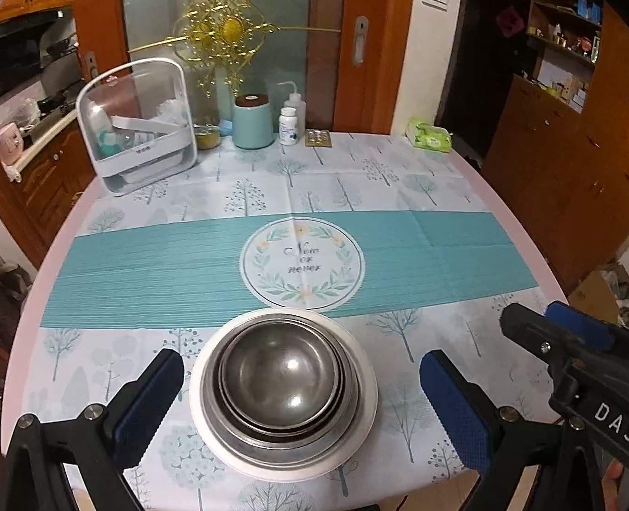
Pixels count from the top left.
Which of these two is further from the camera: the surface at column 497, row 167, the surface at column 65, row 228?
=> surface at column 497, row 167
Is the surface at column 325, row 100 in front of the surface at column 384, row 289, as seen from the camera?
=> no
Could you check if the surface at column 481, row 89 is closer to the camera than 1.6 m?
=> no
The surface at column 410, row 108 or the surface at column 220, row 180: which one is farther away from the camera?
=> surface at column 410, row 108
